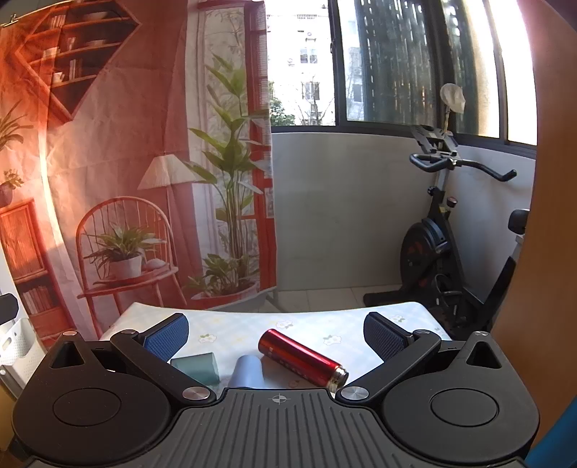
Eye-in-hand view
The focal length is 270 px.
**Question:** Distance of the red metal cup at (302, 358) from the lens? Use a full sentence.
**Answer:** The camera sees the red metal cup at (302, 358) at a depth of 47.5 centimeters.

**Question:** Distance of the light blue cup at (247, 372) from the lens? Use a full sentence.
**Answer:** The camera sees the light blue cup at (247, 372) at a depth of 43.4 centimeters.

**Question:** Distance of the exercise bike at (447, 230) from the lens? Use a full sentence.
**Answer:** The camera sees the exercise bike at (447, 230) at a depth of 100.0 centimeters.

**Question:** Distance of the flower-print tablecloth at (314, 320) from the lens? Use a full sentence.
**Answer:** The camera sees the flower-print tablecloth at (314, 320) at a depth of 66.3 centimeters.

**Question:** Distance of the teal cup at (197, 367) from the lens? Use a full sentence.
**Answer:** The camera sees the teal cup at (197, 367) at a depth of 44.6 centimeters.

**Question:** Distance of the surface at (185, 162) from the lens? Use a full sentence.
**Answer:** The camera sees the surface at (185, 162) at a depth of 92.2 centimeters.

